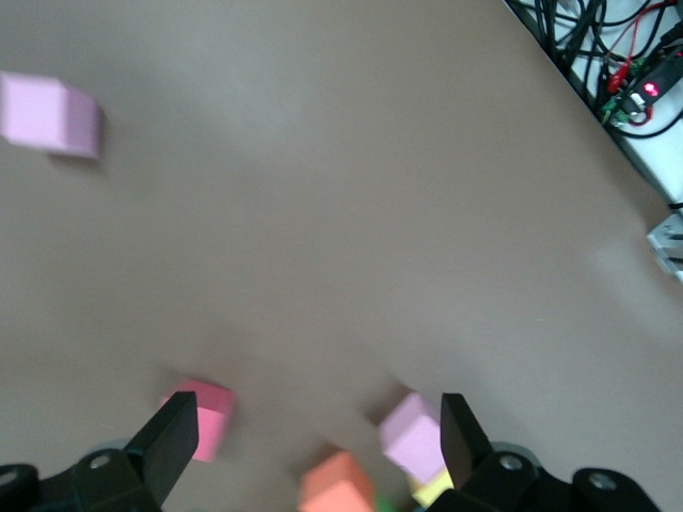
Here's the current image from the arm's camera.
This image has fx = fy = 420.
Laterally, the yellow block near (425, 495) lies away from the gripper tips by ten centimetres right.
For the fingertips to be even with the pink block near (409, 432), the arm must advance twenty-eight centimetres.
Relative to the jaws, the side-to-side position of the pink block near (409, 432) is eight centimetres right.
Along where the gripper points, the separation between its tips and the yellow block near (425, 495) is twenty-eight centimetres.
